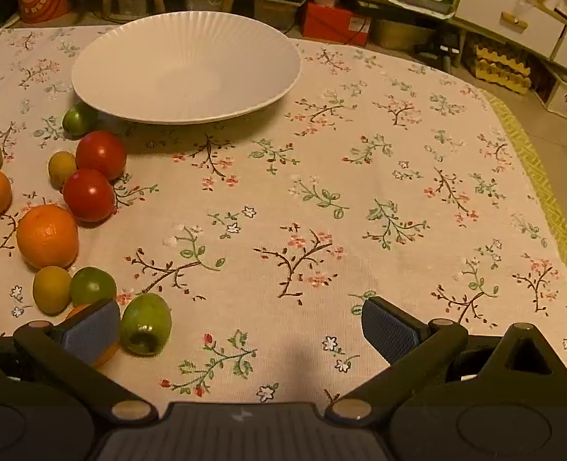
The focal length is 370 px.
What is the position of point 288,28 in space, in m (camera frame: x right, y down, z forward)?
(0.032, -0.688, 1.154)

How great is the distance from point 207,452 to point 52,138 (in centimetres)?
31.9

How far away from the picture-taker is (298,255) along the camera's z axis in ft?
0.783

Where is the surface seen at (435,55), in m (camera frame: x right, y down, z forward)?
(0.564, -0.617, 1.165)

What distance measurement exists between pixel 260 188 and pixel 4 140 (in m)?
0.244

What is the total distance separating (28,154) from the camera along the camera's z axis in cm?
26.0

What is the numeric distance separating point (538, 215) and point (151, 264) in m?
0.340

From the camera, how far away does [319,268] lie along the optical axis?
23.5 centimetres

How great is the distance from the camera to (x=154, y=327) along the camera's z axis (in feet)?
0.576

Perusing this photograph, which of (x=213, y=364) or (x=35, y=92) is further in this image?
(x=35, y=92)

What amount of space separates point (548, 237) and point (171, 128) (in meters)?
0.354

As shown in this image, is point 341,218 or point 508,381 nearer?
point 508,381

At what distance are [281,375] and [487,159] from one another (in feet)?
0.960

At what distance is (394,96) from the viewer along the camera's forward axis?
374 millimetres

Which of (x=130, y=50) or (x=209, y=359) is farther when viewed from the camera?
(x=130, y=50)

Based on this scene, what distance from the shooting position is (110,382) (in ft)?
0.203

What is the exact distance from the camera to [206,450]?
1.87 inches

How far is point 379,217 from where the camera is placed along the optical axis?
0.265 m

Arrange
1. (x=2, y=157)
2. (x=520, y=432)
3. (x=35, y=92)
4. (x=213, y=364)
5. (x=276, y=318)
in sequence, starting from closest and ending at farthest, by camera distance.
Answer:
(x=520, y=432)
(x=213, y=364)
(x=276, y=318)
(x=2, y=157)
(x=35, y=92)

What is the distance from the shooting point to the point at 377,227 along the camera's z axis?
258mm

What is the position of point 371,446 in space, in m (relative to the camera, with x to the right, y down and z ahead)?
(0.014, 0.033, 0.050)

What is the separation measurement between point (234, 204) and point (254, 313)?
0.269 ft

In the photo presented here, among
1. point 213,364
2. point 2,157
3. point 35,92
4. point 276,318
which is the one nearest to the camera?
point 213,364
